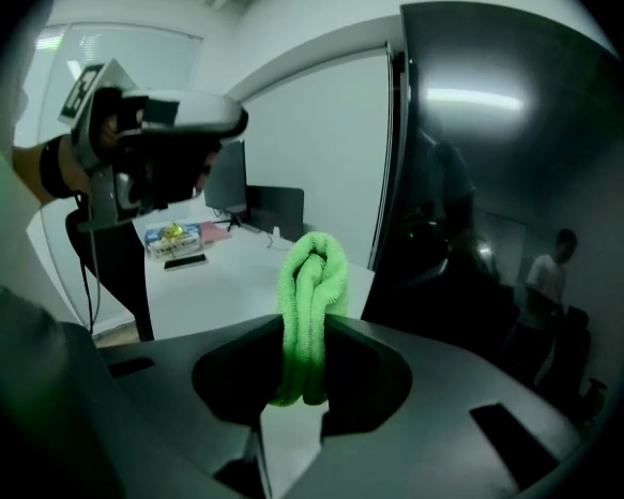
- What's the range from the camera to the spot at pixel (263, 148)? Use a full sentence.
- The spot at pixel (263, 148) sits 96.2 cm from the camera.
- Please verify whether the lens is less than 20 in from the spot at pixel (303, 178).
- No
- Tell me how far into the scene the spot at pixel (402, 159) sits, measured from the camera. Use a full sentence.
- Measured from the camera, the spot at pixel (402, 159) is 8.3 cm away.
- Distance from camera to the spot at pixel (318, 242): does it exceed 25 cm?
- No
